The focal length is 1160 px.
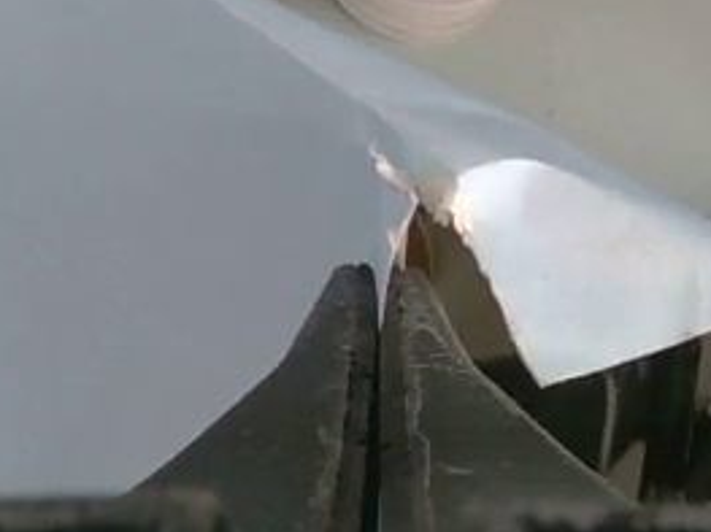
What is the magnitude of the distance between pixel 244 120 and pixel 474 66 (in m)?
0.36

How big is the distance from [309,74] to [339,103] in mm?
10

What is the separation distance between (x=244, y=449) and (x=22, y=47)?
166 mm

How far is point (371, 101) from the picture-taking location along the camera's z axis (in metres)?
0.17

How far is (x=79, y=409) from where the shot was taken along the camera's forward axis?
0.708 feet

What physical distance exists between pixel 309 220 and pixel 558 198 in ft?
0.14

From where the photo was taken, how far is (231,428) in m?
0.10

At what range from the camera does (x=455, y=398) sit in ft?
0.33

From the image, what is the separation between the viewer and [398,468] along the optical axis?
0.09 m

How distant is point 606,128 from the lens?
1.798ft

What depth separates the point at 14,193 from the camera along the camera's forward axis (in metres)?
0.23

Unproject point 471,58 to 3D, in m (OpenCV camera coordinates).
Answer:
(0.055, -0.099, 0.543)

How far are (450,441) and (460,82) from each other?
17.99 inches

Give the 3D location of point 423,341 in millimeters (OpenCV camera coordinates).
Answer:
(7, 7, 116)

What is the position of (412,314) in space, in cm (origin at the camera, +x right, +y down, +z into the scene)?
(0.6, 0.5, 12.4)

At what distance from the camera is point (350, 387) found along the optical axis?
0.342ft

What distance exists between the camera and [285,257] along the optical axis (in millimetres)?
181

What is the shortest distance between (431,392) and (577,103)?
0.47m
